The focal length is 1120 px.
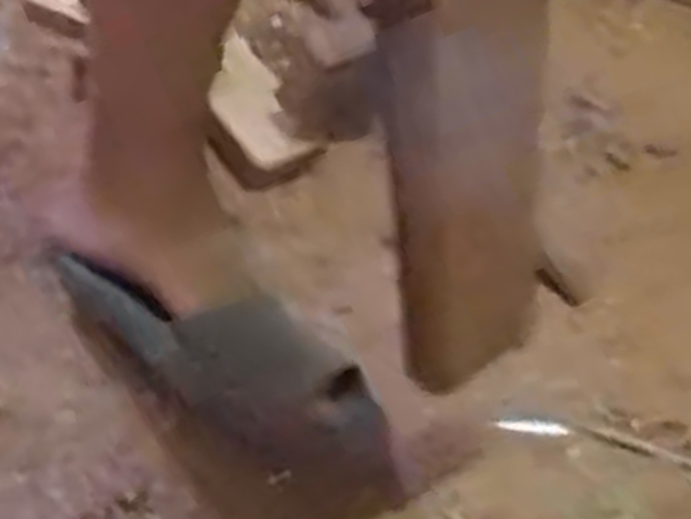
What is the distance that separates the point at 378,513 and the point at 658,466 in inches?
7.27

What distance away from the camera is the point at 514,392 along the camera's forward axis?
759 millimetres

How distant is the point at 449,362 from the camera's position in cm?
61.2

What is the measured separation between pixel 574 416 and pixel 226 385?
0.229m

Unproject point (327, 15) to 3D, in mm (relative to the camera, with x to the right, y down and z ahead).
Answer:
(-19, -206, 977)

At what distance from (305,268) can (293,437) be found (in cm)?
14.6

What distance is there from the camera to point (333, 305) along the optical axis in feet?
2.642

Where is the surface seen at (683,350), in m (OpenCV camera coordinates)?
(0.228, 0.065, 0.807)

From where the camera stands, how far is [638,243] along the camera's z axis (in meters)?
0.861

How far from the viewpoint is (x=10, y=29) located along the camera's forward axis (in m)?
0.893

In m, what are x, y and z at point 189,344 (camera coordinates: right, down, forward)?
(-0.107, 0.058, 0.753)

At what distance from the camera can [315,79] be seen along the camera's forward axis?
2.912 feet

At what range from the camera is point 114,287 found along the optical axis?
0.773 metres

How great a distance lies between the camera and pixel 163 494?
70.5cm

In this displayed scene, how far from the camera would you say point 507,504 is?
0.716m
